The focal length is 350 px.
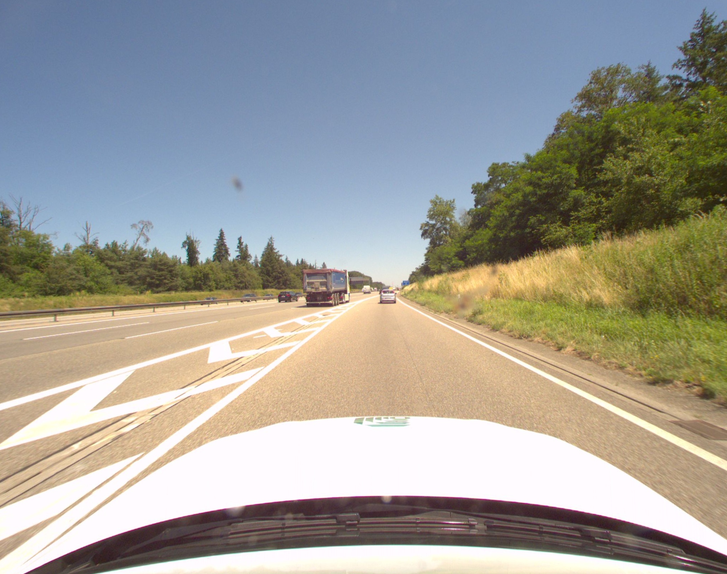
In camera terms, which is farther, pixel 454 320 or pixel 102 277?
pixel 102 277

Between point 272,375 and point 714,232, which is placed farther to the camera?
point 714,232

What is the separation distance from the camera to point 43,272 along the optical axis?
198 ft

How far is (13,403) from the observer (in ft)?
16.5

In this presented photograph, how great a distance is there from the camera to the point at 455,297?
22.9 meters

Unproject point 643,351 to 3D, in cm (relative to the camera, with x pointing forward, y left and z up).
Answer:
(591, -494, -112)

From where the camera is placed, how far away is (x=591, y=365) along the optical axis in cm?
610

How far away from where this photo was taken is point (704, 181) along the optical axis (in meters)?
12.8

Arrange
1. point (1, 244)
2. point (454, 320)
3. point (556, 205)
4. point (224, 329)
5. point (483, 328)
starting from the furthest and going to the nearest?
point (1, 244)
point (556, 205)
point (454, 320)
point (224, 329)
point (483, 328)

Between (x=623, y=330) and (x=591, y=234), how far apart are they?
19.1m

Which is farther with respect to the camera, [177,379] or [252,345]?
[252,345]

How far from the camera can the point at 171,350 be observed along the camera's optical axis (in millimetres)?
8990

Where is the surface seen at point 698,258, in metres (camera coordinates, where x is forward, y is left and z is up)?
(7.27, -7.34, 0.61)

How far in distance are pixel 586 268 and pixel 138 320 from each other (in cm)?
2087

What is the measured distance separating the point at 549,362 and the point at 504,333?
3972 millimetres

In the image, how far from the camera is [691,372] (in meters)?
4.66

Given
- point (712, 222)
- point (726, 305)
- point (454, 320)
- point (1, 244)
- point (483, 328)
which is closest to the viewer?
point (726, 305)

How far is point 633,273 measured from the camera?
9150 millimetres

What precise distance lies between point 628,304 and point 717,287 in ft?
6.79

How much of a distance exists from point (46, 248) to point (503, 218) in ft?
299

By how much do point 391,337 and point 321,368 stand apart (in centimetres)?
423

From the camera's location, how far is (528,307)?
485 inches

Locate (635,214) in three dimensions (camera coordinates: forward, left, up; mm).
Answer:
(17362, -14128, 3712)
